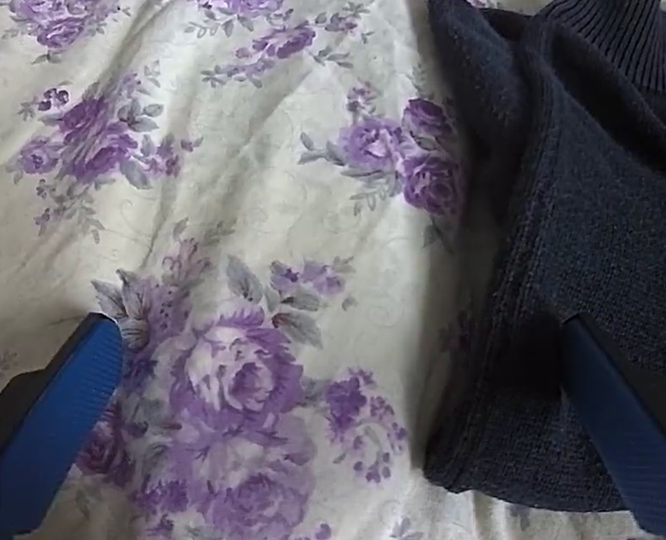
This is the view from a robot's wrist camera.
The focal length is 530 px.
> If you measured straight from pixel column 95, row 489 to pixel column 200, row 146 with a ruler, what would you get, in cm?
9.7
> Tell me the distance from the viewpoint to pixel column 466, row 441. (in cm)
10.9
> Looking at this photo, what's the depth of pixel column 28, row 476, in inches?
2.7
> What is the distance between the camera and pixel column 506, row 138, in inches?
5.5
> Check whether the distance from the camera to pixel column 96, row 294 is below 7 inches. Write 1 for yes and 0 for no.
1
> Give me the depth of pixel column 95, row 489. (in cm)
9.9
